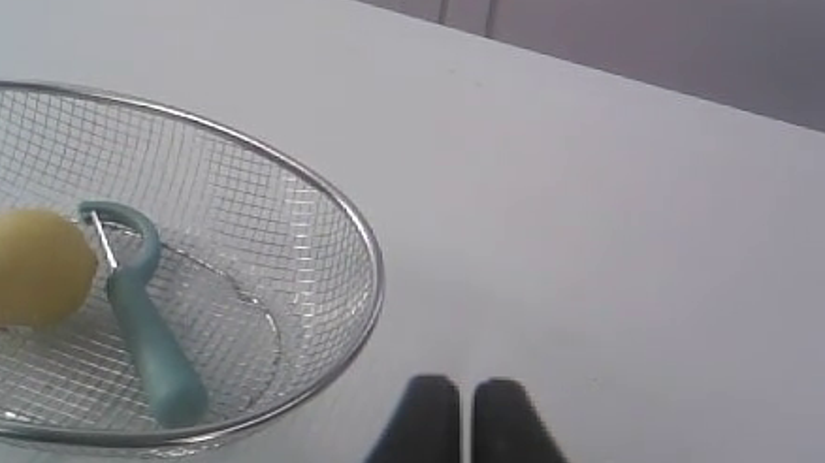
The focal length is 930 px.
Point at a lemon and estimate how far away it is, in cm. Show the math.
Position in the image: (19, 268)
Edge pixels: (16, 211), (16, 324)
Size in the image = 324 - 211 = 113 px
Actual size ≈ 5.3 cm
Depth = focal length × actual size / size in the image = 930 × 5.3 / 113 = 43.6 cm
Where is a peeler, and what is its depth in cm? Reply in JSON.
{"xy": [174, 390], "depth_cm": 41.5}
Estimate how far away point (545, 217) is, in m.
0.600
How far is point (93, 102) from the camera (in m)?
0.514
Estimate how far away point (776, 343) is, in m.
0.541
